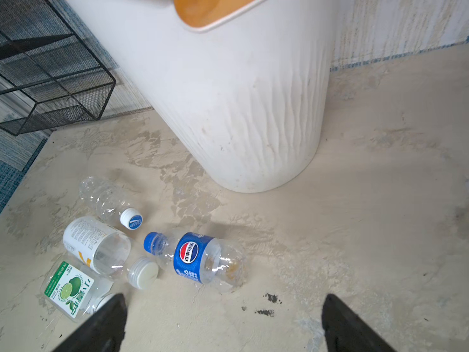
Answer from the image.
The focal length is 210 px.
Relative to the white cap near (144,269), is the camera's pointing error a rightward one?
Yes.

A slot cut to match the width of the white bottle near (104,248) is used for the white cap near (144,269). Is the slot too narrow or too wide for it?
Too wide.

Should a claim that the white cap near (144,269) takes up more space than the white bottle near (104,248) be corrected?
Yes.

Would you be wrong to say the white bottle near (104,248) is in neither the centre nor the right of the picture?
No.

